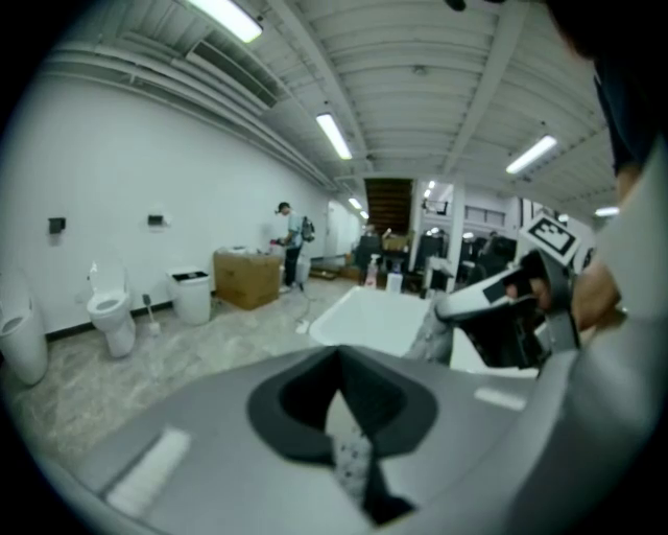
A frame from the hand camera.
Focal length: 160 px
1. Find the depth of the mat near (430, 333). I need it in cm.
16.6 cm.
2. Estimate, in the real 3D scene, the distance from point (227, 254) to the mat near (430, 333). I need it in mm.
2195 mm.
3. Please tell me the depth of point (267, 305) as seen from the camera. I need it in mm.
1947 mm.
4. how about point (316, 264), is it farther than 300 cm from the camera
Yes.
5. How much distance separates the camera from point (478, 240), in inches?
116.8 in.
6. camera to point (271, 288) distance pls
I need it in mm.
2039 mm.
